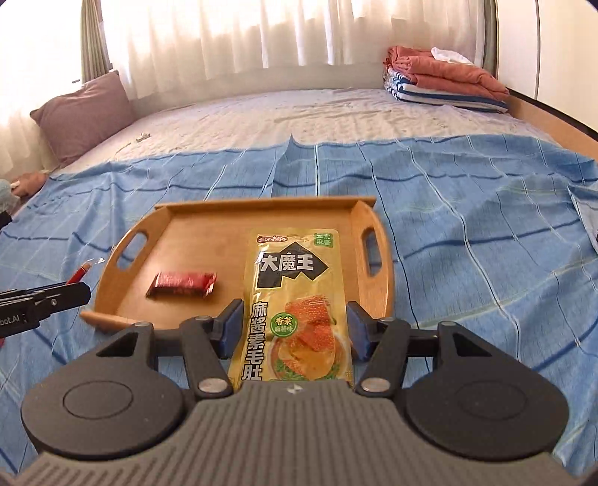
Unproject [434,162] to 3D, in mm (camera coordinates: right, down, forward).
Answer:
(297, -163, 528)

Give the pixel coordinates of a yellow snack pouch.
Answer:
[295,299]

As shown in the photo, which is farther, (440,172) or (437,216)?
(440,172)

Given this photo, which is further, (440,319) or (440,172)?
(440,172)

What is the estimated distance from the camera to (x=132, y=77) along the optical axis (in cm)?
130.0

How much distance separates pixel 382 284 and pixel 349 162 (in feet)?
1.128

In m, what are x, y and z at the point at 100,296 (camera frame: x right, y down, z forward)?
(-0.246, 0.073, 0.284)

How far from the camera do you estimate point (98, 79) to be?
1.100 metres

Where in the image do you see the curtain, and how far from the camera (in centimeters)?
(243, 45), 120.9 centimeters

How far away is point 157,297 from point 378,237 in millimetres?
277

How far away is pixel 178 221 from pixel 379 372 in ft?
1.427

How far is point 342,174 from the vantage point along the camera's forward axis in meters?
0.503

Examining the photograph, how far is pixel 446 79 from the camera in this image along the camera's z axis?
2.971 ft

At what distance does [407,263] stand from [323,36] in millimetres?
1346

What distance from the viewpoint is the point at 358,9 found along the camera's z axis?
1.051m

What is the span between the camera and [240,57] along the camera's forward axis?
125.4 cm

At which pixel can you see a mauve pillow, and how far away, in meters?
(82, 116), 1.036 meters

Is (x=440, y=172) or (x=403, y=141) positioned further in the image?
(x=403, y=141)

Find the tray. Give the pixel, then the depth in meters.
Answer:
(187, 224), 0.424 meters

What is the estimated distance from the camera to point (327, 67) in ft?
4.171

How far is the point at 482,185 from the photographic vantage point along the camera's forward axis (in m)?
0.446

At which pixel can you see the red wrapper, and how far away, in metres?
[181, 284], 0.300 metres

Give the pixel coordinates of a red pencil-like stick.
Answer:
(80, 275)
